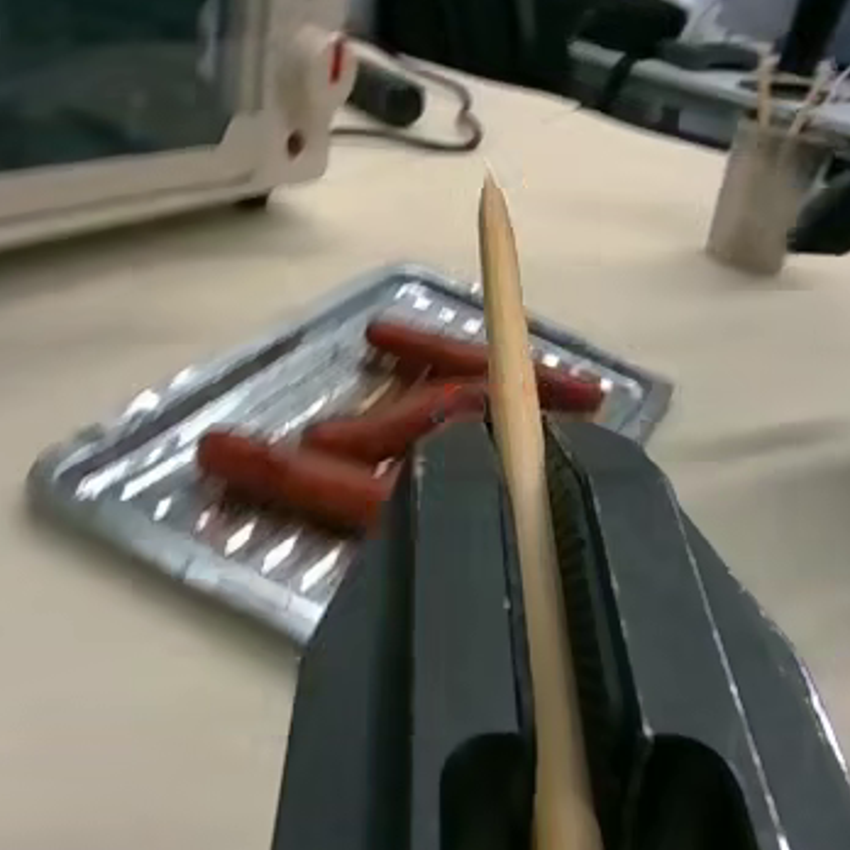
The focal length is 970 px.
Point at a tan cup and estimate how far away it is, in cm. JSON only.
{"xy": [773, 164], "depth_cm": 54.1}
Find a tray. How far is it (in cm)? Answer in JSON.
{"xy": [120, 482], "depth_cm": 27.6}
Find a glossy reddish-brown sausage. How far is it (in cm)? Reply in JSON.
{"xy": [382, 433], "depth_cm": 30.1}
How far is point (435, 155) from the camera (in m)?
0.658
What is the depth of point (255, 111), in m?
0.440
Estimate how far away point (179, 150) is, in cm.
40.6
